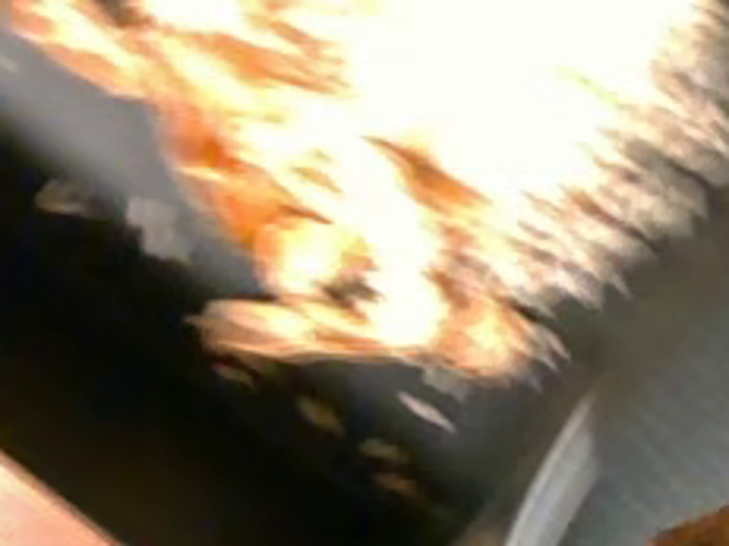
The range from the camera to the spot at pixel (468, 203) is 19.0 cm.
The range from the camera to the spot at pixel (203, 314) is 22.2 cm.
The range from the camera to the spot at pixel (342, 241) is 20.2 cm.
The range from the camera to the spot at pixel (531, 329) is 19.4 cm.
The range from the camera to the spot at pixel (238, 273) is 21.6 cm.
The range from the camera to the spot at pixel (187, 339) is 22.5 cm.
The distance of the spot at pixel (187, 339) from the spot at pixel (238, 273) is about 2.0 cm.
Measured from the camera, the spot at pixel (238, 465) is 22.0 cm away.
